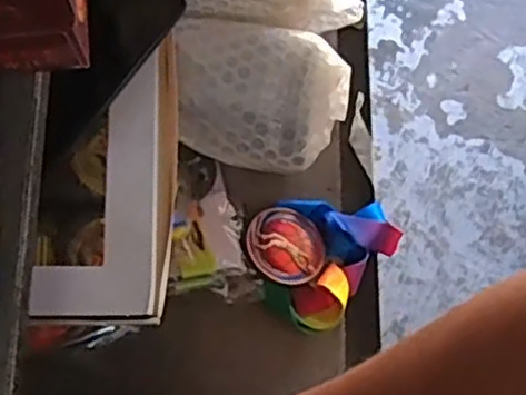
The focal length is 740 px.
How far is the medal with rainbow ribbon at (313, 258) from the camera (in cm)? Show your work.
Edges: (243, 241), (400, 241)
Real size ≈ 12.7 cm
Size in pixels = 400 - 243 = 157 px
Distance = focal length · real size / size in pixels = 740 · 12.7 / 157 = 59.9 cm
